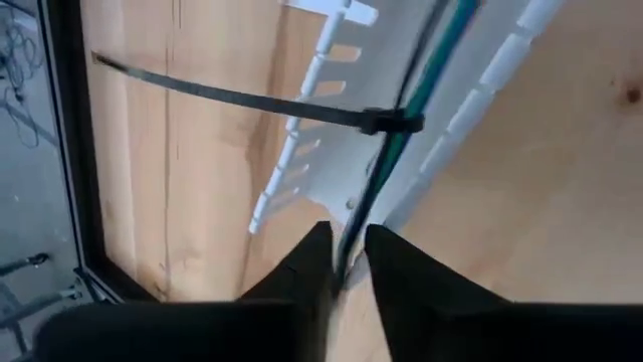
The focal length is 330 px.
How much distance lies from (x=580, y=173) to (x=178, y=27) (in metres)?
0.216

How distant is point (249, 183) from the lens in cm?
20.1

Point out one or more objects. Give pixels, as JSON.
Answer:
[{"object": "cables", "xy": [426, 85]}]

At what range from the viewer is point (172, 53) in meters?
0.203

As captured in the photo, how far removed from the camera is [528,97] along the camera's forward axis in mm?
116

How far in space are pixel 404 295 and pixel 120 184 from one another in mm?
287

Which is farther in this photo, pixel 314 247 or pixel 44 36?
pixel 44 36

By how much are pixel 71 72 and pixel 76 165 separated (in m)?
0.080

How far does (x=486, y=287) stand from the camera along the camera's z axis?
145 mm

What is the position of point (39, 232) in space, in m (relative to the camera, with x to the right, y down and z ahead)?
(-2.521, 0.433, 2.850)

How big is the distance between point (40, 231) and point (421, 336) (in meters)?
3.752

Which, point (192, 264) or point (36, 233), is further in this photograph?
point (36, 233)

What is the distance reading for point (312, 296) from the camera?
0.206 ft

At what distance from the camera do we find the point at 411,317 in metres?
0.074

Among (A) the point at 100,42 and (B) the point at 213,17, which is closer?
(B) the point at 213,17

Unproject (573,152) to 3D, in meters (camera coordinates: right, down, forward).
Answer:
(0.089, -0.011, 0.115)

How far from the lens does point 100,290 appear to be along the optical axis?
1.065 ft

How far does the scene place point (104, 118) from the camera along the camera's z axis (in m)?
0.265
